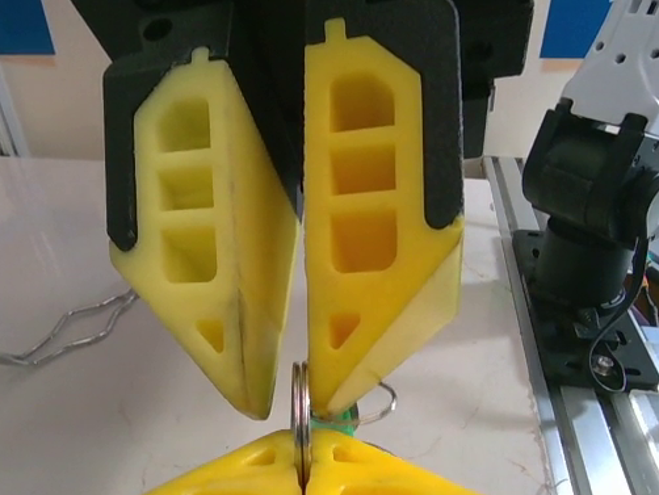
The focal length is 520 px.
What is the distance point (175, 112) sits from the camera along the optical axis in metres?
0.10

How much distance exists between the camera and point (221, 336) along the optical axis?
88mm

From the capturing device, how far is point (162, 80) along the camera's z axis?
9.8cm

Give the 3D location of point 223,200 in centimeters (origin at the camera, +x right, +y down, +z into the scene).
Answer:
(-1.9, -0.8, 9.2)

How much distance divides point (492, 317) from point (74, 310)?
0.34 m

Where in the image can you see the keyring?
(301, 412)

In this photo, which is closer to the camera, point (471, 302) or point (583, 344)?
point (583, 344)

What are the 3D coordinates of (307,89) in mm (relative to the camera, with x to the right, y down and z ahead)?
(-4, -27, 90)

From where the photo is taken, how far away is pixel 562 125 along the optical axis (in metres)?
0.35

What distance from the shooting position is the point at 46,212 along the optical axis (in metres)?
0.57

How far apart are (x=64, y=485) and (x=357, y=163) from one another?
28.9 centimetres

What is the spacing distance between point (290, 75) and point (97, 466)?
269 millimetres

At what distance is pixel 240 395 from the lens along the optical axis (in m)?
0.09

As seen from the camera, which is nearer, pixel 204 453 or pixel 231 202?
pixel 231 202

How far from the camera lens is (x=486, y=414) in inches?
12.86

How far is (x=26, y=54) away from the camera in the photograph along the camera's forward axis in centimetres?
73.6

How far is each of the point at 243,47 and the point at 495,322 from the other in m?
0.35

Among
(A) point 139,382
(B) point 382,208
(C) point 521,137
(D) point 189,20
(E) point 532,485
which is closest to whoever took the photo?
(B) point 382,208
